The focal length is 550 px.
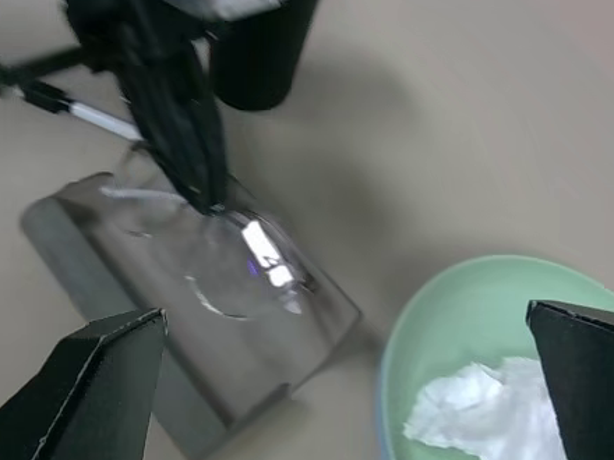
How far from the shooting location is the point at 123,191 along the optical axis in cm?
28.3

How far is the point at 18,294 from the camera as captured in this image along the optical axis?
26.3cm

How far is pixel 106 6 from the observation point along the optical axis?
0.200 metres

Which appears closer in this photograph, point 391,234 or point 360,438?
point 360,438

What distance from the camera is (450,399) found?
269 millimetres

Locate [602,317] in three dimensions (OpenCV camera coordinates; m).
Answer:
(0.046, 0.014, 0.087)

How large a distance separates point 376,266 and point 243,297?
0.294ft

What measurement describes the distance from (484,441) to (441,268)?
108mm

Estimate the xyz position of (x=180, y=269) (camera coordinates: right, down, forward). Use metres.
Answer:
(-0.064, 0.020, 0.274)

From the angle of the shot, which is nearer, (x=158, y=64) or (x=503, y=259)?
(x=158, y=64)

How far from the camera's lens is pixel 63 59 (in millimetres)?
228

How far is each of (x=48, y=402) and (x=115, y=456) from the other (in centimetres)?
1.6

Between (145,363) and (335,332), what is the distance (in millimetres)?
189

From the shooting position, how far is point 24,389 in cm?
6.8

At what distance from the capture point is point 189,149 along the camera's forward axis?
0.233 meters

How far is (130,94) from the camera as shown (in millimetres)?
225

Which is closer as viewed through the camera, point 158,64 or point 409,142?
point 158,64
